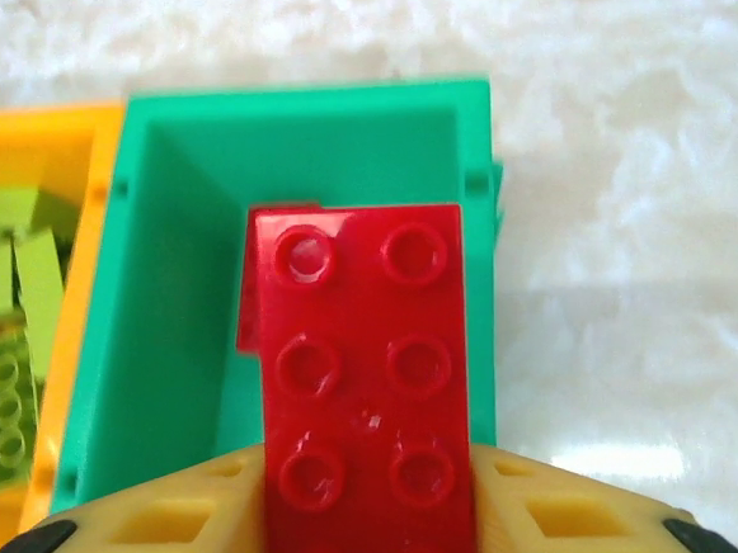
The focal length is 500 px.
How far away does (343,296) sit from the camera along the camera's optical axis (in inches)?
2.99

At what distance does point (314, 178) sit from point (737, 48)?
192 millimetres

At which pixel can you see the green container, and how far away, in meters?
(165, 289), 0.174 meters

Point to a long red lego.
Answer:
[361,353]

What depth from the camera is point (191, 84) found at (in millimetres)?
265

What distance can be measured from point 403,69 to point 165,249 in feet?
0.474

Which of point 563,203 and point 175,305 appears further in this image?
point 563,203

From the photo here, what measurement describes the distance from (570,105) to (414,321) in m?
0.189

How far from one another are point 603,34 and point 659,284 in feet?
0.391

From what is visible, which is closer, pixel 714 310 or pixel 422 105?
pixel 422 105

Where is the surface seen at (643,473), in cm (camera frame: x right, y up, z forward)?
(10.1, -7.3, 18.3)

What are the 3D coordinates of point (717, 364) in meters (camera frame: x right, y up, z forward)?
(0.132, -0.033, 0.188)

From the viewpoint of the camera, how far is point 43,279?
0.692ft

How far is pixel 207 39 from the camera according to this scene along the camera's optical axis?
0.888 ft

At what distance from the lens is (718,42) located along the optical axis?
8.60 inches

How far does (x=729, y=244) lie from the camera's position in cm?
19.7

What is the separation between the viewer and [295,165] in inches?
7.49

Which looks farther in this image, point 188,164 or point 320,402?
point 188,164

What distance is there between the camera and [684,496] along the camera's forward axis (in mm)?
179
